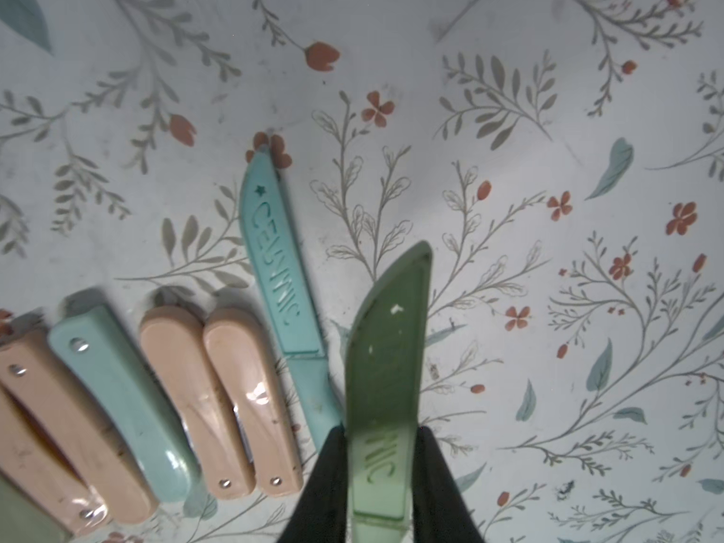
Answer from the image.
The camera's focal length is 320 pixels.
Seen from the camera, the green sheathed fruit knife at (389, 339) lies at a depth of 3.3 in.
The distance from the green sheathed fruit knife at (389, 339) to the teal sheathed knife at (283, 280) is 2.7 in.
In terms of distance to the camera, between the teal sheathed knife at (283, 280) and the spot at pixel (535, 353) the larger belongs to the spot at pixel (535, 353).
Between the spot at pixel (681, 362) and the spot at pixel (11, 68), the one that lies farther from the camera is the spot at pixel (681, 362).
